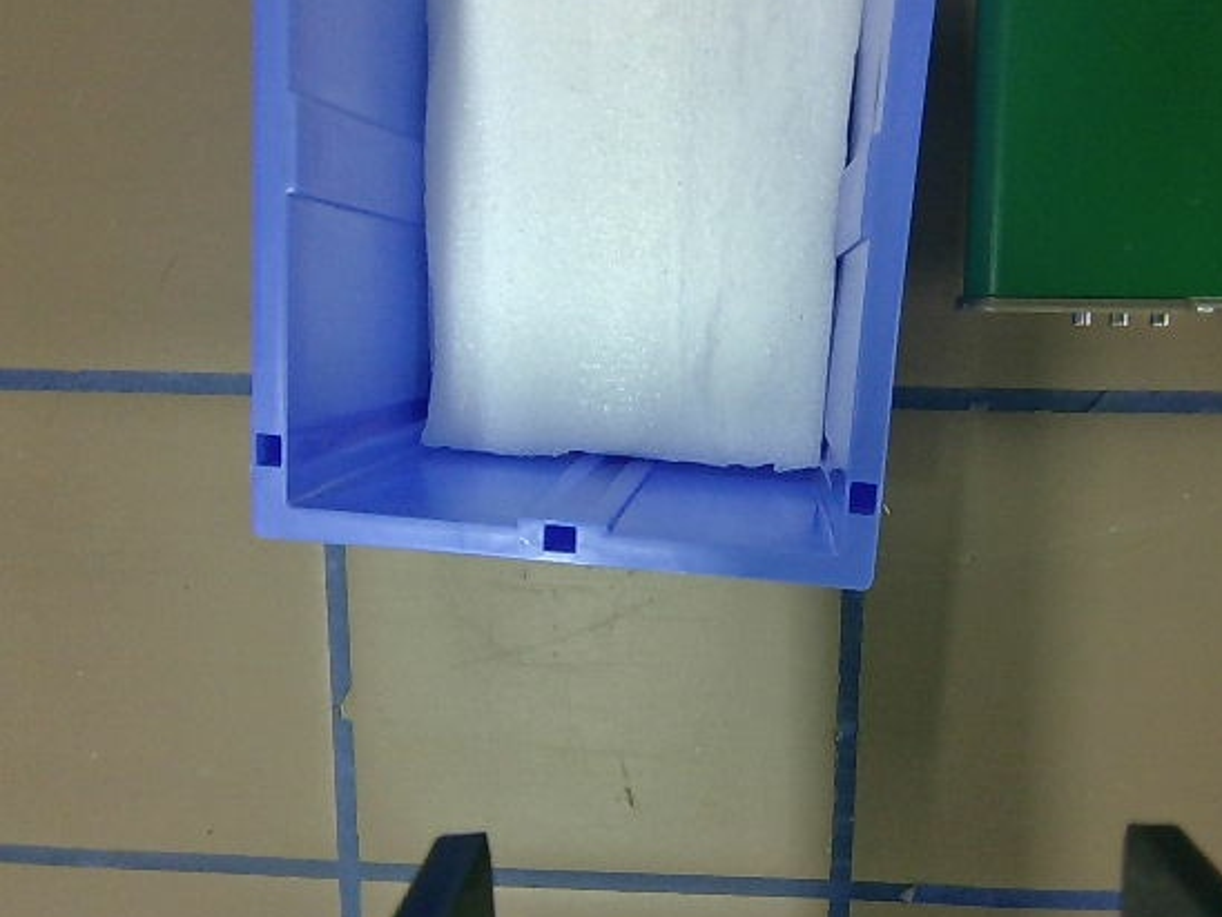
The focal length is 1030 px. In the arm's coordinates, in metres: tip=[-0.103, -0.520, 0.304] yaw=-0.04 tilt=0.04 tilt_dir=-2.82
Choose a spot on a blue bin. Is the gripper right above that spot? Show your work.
Blue bin: at (344, 469)
Spot straight below the gripper: (776, 524)
Gap right in the image ≈ -0.154 m
Gap up in the image ≈ 0.040 m
Image right, in the arm's axes = (cos(yaw), sin(yaw)) = (cos(-0.04), sin(-0.04)) = (0.999, -0.040)
Image up, in the arm's axes = (-sin(yaw), cos(yaw)) = (0.040, 0.999)
Move = gap right × image right + gap up × image up = -0.154 × (0.999, -0.040) + 0.040 × (0.040, 0.999) = (-0.152, 0.046) m
Target = tip + move = (-0.103, -0.520) + (-0.152, 0.046) = (-0.255, -0.474) m
Length of the move = √((-0.152)² + 0.046²) = 0.159 m
Lined up (within 0.02 m)? 0.159 ≥ 0.02, so no
